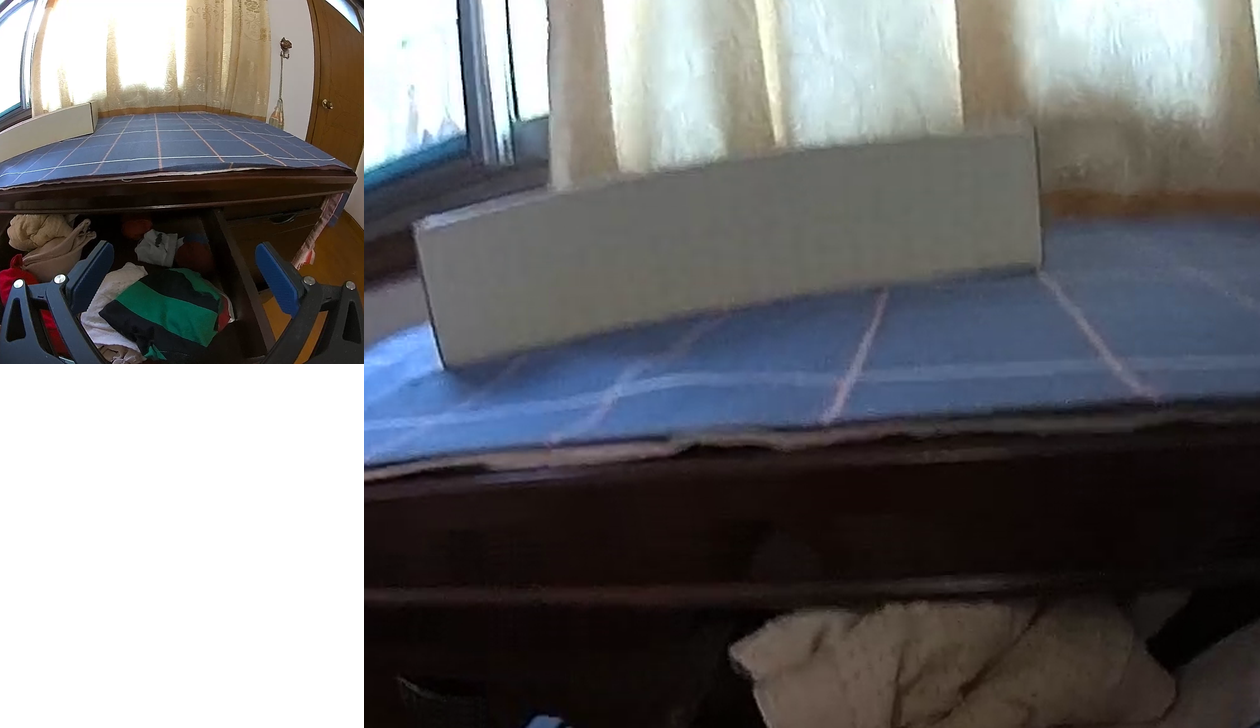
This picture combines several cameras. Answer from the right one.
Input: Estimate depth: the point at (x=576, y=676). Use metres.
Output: 0.299 m
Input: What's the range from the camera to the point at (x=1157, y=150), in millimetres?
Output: 687 mm
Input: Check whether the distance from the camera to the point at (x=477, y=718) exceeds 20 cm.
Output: yes
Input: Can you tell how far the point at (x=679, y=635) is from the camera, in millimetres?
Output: 288 mm
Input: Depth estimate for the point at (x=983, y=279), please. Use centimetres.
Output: 43.0 cm
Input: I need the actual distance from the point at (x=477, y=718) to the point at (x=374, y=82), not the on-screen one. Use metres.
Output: 1.018 m
